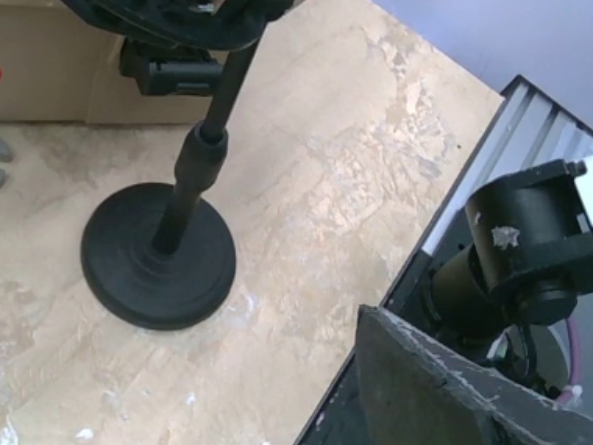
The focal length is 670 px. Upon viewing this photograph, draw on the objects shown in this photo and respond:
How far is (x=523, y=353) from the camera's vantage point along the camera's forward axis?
18.68 inches

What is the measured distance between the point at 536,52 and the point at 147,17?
0.59 metres

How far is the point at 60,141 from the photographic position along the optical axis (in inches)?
18.89

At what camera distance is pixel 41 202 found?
0.45m

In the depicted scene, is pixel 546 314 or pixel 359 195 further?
pixel 359 195

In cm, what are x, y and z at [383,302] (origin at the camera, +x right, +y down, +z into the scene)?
(6.4, 6.1, 53.1)

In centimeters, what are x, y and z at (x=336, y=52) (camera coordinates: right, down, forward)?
(3.6, -16.3, 65.1)

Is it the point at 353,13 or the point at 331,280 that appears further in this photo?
the point at 353,13

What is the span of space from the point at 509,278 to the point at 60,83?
0.31 metres

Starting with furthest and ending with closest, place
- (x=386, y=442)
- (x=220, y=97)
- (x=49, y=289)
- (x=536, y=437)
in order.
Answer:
(x=49, y=289) > (x=220, y=97) > (x=386, y=442) > (x=536, y=437)

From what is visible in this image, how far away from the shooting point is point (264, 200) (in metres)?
0.53

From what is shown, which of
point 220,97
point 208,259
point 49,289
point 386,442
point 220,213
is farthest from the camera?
point 220,213

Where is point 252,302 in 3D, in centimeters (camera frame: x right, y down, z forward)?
(-3.3, 5.7, 48.1)

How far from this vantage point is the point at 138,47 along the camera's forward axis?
0.36 meters

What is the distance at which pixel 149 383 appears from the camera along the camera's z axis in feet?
1.39

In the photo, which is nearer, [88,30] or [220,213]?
[88,30]

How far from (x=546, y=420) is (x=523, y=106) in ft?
2.16

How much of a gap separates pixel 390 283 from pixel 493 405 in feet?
1.47

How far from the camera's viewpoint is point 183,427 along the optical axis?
417 mm

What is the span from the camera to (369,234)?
0.56 m

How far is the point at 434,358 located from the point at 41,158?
0.42 metres

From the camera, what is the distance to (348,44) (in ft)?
2.18

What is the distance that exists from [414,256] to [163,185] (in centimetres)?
21.5
